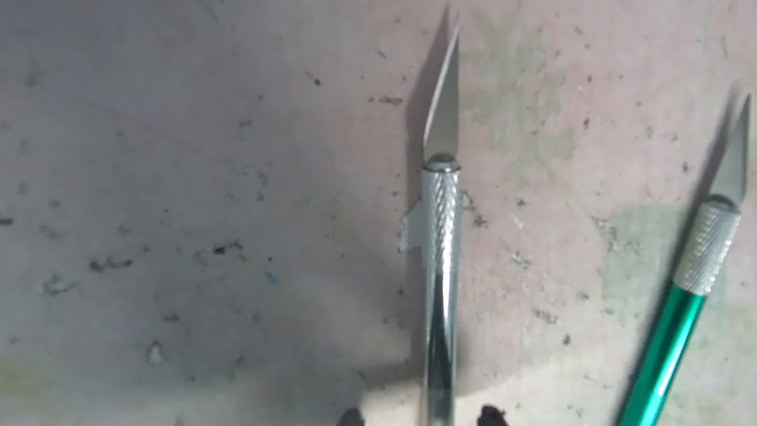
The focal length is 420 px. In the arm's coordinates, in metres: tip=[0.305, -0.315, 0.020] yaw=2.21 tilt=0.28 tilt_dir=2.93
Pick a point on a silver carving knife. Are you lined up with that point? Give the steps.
Silver carving knife: at (441, 296)
Going straight down, the gripper lands at: (419, 405)
Offset right in the picture ≈ 0.005 m
Offset up in the picture ≈ 0.026 m
Picture right, in the arm's axes = (cos(yaw), sin(yaw)) = (cos(2.21), sin(2.21)) = (-0.597, 0.803)
Picture up, in the arm's axes = (-sin(yaw), cos(yaw)) = (-0.803, -0.597)
Move = offset right × picture right + offset up × picture up = 0.005 × (-0.597, 0.803) + 0.026 × (-0.803, -0.597) = (-0.024, -0.012) m
Target = tip + move = (0.305, -0.315) + (-0.024, -0.012) = (0.281, -0.327) m
Distance to move = √((-0.024)² + (-0.012)²) = 0.027 m
Lined up (within 0.02 m)? 0.027 ≥ 0.02, so no
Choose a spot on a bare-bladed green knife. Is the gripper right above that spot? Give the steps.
Bare-bladed green knife: at (672, 346)
Going straight down, the gripper lands at: (419, 405)
Offset right in the picture ≈ 0.062 m
Offset up in the picture ≈ 0.008 m
Picture right, in the arm's axes = (cos(yaw), sin(yaw)) = (cos(2.21), sin(2.21)) = (-0.597, 0.803)
Picture up, in the arm's axes = (-sin(yaw), cos(yaw)) = (-0.803, -0.597)
Move = offset right × picture right + offset up × picture up = 0.062 × (-0.597, 0.803) + 0.008 × (-0.803, -0.597) = (-0.043, 0.045) m
Target = tip + move = (0.305, -0.315) + (-0.043, 0.045) = (0.262, -0.270) m
Distance to move = √((-0.043)² + 0.045²) = 0.062 m
Lined up (within 0.02 m)? 0.062 ≥ 0.02, so no
